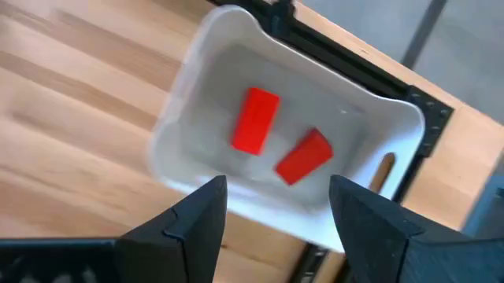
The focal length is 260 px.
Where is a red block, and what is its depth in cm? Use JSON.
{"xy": [310, 153], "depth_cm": 28.4}
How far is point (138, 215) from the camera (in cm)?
27.3
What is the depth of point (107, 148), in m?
0.259
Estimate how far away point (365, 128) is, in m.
0.286
